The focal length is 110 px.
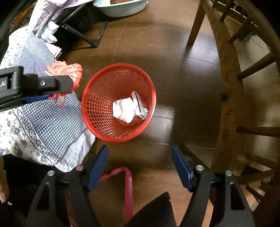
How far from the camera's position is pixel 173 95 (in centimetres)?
41.2

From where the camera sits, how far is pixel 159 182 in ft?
1.329

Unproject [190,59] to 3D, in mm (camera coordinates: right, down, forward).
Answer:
(232, -278, 403)

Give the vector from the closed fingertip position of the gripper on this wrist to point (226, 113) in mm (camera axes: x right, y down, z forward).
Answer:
(134, -46, 1)

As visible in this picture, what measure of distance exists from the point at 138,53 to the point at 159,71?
140 millimetres

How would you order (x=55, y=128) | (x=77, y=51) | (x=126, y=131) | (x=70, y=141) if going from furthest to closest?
(x=77, y=51) → (x=126, y=131) → (x=70, y=141) → (x=55, y=128)

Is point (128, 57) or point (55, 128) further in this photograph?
point (128, 57)

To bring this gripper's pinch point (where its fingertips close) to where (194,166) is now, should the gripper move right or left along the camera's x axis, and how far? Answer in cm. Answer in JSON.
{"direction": "right", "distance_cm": 4.4}

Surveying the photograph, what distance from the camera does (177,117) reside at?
407mm

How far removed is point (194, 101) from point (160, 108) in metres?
0.149

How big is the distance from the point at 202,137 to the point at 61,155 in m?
0.480

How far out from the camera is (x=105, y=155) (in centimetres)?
10.6

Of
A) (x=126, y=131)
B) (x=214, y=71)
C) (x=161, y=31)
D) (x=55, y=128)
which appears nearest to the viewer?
(x=55, y=128)

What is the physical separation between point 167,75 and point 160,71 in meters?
0.037

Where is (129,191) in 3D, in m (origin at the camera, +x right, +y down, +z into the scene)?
(-0.034, 0.230, 0.282)

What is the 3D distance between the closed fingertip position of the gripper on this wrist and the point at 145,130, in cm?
29.6

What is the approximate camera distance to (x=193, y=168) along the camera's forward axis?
7.3 centimetres

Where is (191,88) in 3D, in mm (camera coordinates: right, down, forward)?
(213, -128, 401)

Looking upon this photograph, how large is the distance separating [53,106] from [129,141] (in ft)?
1.030

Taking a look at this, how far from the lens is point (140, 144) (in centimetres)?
42.5

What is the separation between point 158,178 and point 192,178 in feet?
1.319

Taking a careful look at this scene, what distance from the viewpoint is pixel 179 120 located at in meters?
0.405

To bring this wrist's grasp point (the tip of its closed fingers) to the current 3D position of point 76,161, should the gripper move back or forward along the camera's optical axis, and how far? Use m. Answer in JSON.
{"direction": "forward", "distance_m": 0.094}

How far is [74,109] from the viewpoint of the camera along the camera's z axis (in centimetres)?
29.8

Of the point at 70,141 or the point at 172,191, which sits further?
the point at 172,191

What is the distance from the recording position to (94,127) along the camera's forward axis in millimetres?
272
